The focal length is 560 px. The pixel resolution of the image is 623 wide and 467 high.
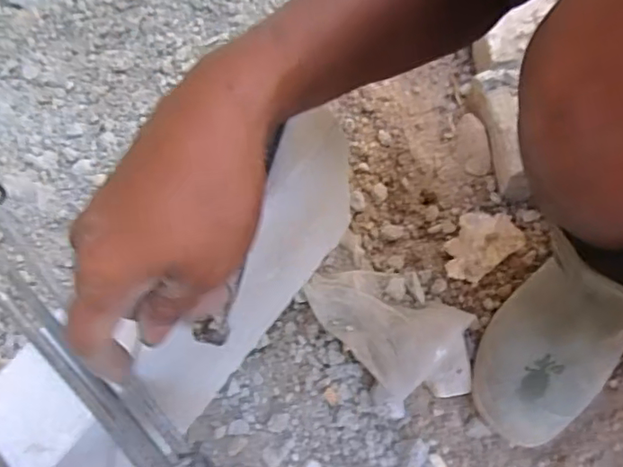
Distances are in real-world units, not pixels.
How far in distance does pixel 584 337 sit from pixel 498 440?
123 millimetres

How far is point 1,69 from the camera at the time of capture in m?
0.795

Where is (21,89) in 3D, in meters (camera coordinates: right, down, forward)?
(-0.398, -0.198, 0.764)

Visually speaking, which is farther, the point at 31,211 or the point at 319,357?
the point at 31,211

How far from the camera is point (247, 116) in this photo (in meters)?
0.229

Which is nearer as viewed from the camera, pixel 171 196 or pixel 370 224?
pixel 171 196

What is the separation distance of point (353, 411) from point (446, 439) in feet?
0.289

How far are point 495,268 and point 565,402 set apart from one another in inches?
5.87

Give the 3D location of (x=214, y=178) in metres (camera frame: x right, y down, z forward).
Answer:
(-0.039, -0.022, 0.225)

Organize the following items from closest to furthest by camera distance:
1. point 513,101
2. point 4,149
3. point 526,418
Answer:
point 526,418, point 513,101, point 4,149

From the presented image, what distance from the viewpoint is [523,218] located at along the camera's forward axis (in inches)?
23.85

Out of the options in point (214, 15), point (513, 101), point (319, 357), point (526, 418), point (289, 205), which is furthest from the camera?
point (214, 15)

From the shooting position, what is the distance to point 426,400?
1.723 ft

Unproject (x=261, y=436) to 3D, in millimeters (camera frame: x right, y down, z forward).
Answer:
(-47, 190, 519)

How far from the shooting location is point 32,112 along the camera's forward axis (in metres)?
0.729

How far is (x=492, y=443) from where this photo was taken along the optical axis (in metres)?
0.513

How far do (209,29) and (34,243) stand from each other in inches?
15.05

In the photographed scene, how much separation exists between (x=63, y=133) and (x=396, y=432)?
1.775ft

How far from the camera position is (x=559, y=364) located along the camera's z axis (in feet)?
1.612

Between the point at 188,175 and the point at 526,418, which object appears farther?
the point at 526,418

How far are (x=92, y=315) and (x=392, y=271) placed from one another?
15.59 inches

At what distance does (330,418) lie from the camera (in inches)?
20.41

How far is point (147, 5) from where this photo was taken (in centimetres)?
83.7
